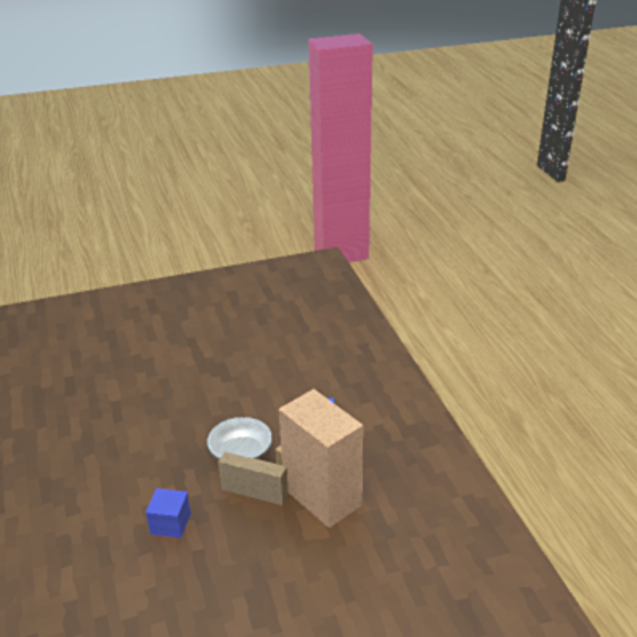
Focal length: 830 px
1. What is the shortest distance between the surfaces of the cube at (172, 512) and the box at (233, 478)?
5.5cm
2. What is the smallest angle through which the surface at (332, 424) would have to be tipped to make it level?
0 deg
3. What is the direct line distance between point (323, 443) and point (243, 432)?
24.8cm
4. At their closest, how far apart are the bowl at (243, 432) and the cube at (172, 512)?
8.1cm
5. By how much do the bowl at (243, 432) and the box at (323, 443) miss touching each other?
5.1cm
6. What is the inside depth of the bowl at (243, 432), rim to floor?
2.3cm
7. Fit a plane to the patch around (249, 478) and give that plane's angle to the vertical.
1 deg
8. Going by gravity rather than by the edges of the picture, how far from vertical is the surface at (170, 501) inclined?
90 deg
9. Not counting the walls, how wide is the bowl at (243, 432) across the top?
8.3cm
